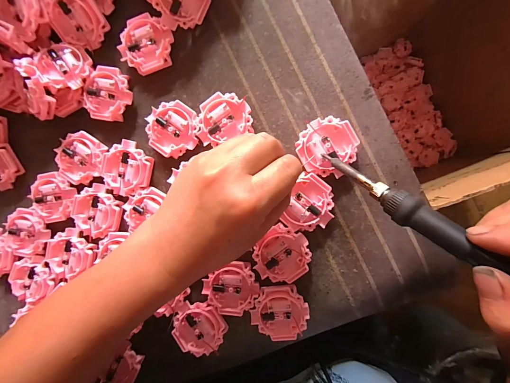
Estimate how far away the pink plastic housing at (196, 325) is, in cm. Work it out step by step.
Opposite edges: (173, 329), (227, 329)
Real size ≈ 5.5 cm
Apparent size = 227 − 173 = 54 px
Focal length ≈ 260 px
Distance = focal length × real size / apparent size = 260 × 5.5 / 54 = 26.5 cm
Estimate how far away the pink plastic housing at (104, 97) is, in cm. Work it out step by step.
Opposite edges: (108, 66), (108, 121)
Real size ≈ 5.7 cm
Apparent size = 121 − 66 = 55 px
Distance = focal length × real size / apparent size = 260 × 5.7 / 55 = 26.9 cm
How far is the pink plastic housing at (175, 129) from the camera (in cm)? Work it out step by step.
Opposite edges: (175, 100), (175, 158)
Real size ≈ 5.9 cm
Apparent size = 158 − 100 = 58 px
Distance = focal length × real size / apparent size = 260 × 5.9 / 58 = 26.4 cm
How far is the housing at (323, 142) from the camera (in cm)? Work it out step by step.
Opposite edges: (295, 143), (359, 143)
Real size ≈ 6.0 cm
Apparent size = 359 − 295 = 64 px
Distance = focal length × real size / apparent size = 260 × 6.0 / 64 = 24.4 cm
